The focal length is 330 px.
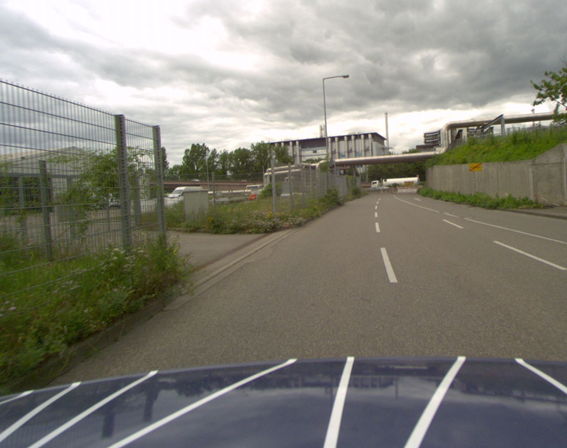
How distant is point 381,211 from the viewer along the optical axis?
62.0ft

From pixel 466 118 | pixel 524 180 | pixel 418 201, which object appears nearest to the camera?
pixel 524 180

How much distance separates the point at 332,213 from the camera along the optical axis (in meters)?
21.0

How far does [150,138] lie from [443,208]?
57.7ft

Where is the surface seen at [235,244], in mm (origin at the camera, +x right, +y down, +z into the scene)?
(-1355, 588, 10827)

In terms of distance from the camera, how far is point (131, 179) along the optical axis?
567cm

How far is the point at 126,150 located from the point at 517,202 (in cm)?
1821

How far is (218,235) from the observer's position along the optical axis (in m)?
12.4

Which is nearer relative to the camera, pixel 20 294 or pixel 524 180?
pixel 20 294

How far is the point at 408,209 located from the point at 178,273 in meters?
16.0

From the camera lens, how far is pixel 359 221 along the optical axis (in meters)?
14.2

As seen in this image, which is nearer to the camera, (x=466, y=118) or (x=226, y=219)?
(x=226, y=219)

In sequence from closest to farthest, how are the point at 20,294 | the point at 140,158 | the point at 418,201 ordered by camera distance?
1. the point at 20,294
2. the point at 140,158
3. the point at 418,201

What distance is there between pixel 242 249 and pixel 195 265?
196 cm

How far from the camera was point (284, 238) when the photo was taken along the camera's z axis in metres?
11.3

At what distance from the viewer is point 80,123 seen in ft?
14.7

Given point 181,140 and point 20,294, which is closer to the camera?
point 20,294

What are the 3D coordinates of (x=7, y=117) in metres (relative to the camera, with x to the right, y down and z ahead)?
(-2.56, -1.04, 3.68)

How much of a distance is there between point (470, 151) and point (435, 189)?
5253 mm

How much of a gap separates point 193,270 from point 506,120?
127 ft

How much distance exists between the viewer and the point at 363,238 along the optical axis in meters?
10.3

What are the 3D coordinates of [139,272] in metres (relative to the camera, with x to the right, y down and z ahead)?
(-1.83, 0.62, 4.96)

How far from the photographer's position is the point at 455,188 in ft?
94.6
